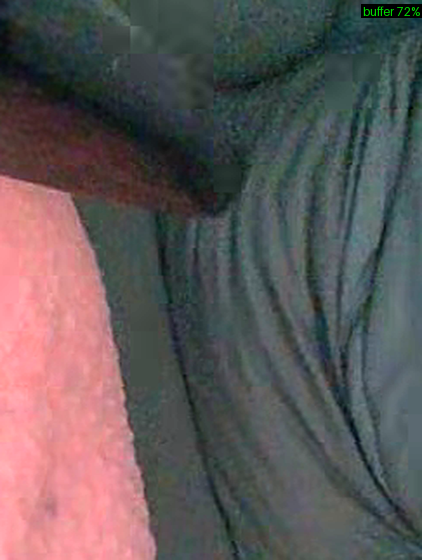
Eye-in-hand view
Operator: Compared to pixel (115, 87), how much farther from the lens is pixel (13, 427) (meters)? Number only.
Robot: 0.266
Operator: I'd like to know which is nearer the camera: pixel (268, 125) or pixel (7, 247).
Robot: pixel (7, 247)
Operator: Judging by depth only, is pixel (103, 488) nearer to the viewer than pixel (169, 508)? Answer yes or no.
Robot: Yes.
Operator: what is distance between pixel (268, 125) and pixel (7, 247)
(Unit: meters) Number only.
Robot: 0.286
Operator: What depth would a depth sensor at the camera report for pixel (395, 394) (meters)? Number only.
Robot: 0.547
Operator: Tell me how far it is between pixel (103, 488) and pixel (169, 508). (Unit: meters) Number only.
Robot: 0.205
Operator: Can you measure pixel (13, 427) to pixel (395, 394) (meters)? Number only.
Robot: 0.320
